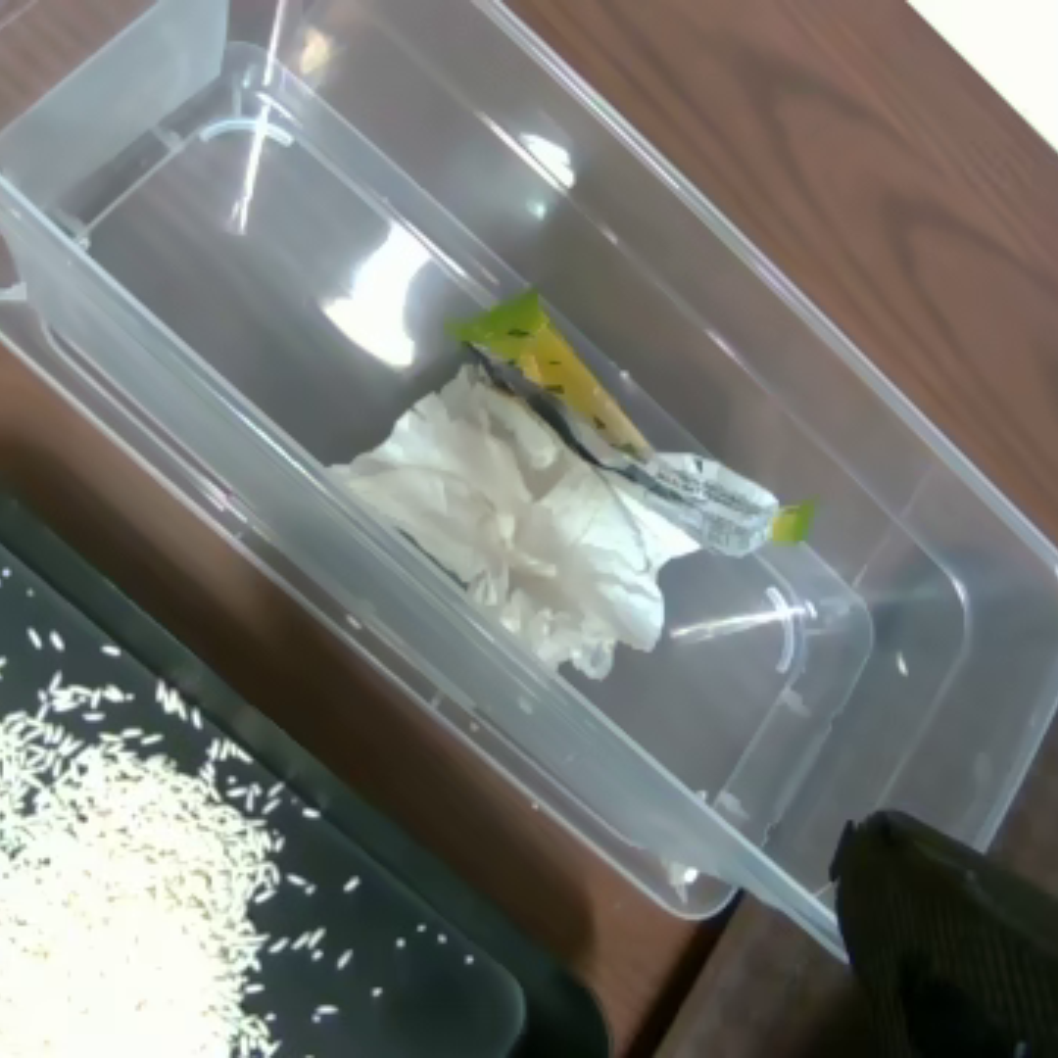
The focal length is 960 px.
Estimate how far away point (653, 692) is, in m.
0.338
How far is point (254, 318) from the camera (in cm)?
32.7
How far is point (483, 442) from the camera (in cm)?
29.7
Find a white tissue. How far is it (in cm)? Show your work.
Location: (551, 539)
Edges: (407, 412), (656, 636)
Span in pixels = √((656 − 407)² + (636 − 412)²) = 335 px
Actual span ≈ 10.5 cm
Depth = focal length × actual span / span in pixels = 960 × 10.5 / 335 = 30.1 cm
